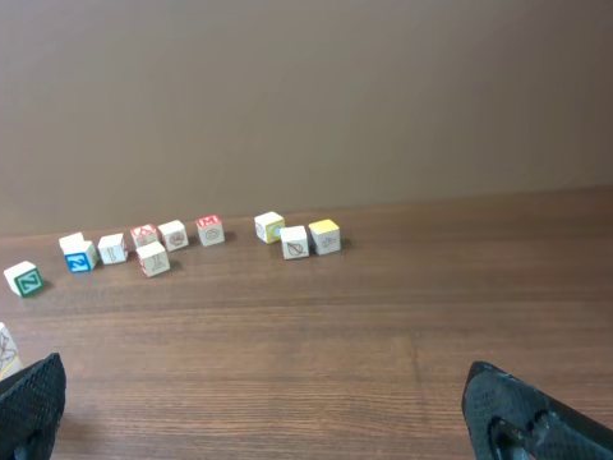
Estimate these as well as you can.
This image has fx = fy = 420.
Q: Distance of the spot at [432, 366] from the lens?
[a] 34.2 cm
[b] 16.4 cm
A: a
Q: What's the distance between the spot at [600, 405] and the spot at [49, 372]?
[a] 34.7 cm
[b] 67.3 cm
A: a
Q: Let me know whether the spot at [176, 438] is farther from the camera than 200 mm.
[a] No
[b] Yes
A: b
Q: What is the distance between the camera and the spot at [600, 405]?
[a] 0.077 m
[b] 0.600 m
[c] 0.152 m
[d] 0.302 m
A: d
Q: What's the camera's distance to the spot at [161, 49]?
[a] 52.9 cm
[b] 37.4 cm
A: a
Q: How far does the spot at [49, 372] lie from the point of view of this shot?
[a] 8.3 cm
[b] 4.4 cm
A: a
